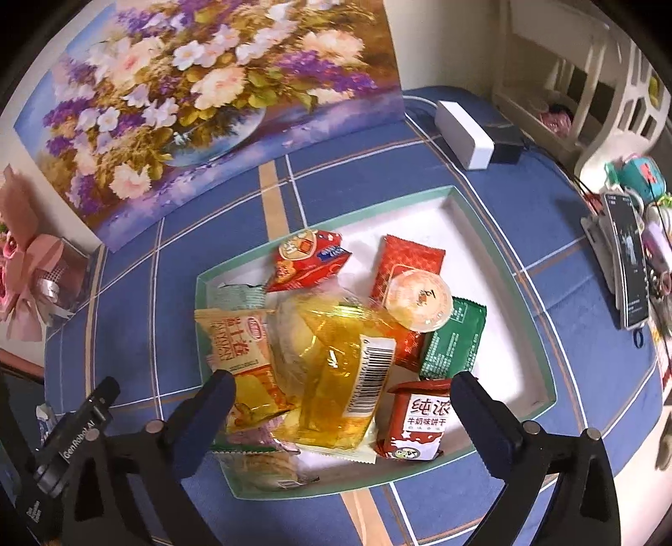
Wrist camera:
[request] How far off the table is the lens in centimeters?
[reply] The camera is at 22.5 cm.
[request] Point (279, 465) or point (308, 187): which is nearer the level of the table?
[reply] It's point (308, 187).
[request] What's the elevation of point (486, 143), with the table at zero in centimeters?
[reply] Its height is 4.5 cm.
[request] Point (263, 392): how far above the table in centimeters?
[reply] Its height is 6.3 cm.
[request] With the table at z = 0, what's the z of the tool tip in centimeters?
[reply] The tips are 9.3 cm up.
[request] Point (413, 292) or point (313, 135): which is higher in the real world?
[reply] Point (413, 292) is higher.
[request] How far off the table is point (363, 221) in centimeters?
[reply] Its height is 1.5 cm.
